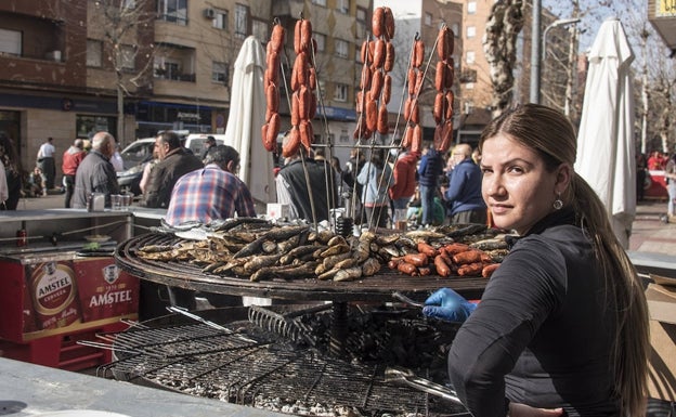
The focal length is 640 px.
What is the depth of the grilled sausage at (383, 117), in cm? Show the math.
Edge pixels: (382, 103), (382, 134)
Physical size ≈ 21.7 cm
Size in the image = 134 - 103 = 31 px
Depth = focal length * physical size / size in the image = 640 * 21.7 / 31 = 448.0 cm
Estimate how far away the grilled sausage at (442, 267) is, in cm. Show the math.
Edge pixels: (435, 256), (448, 276)
Physical size ≈ 11.7 cm
Size in the image = sqrt((448 - 435)^2 + (276 - 256)^2) = 24 px
Depth = focal length * physical size / size in the image = 640 * 11.7 / 24 = 312.0 cm
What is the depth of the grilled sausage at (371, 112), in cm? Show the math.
Edge pixels: (371, 97), (370, 134)
Physical size ≈ 25.7 cm
Size in the image = sqrt((371 - 370)^2 + (134 - 97)^2) = 37 px
Depth = focal length * physical size / size in the image = 640 * 25.7 / 37 = 444.5 cm
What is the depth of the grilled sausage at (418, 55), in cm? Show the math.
Edge pixels: (420, 39), (417, 68)
Physical size ≈ 20.3 cm
Size in the image = sqrt((420 - 417)^2 + (68 - 39)^2) = 29 px
Depth = focal length * physical size / size in the image = 640 * 20.3 / 29 = 448.0 cm
